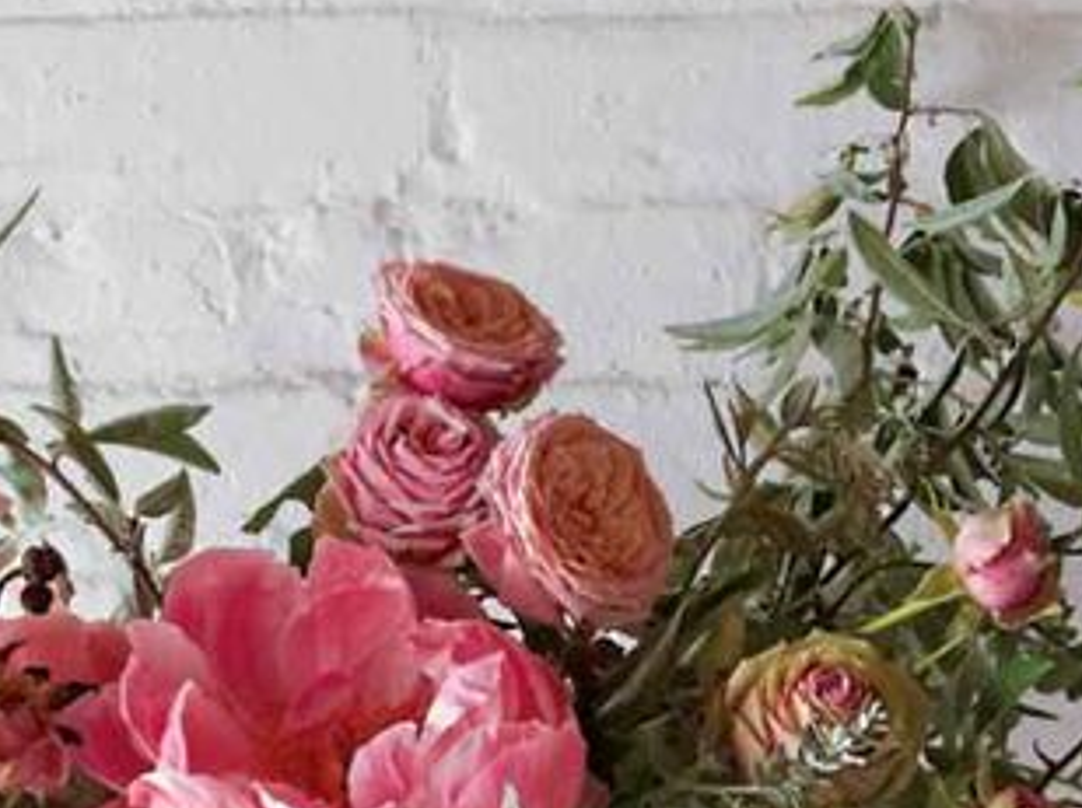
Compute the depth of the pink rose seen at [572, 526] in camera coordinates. 1.78 m
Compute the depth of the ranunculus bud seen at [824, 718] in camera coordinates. 1.74 m
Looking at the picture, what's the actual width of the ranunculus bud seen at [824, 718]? 0.06 m
